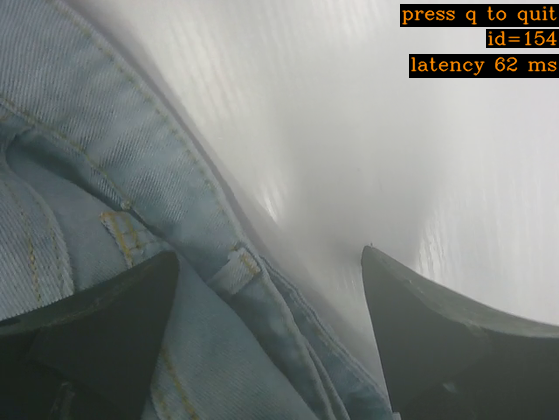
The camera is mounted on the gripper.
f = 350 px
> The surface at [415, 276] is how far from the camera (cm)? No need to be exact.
11
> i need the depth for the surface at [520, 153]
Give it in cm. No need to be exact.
13
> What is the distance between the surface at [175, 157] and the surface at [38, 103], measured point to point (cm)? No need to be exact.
5
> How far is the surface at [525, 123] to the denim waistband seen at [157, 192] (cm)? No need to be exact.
14
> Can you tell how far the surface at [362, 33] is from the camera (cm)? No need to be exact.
12
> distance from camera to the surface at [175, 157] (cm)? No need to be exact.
14
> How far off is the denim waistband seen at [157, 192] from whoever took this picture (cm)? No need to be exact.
14
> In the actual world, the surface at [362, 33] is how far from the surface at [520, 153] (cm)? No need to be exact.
7
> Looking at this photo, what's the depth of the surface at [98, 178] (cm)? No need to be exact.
14
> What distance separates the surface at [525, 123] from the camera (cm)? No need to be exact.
12
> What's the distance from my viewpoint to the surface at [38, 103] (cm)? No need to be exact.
13
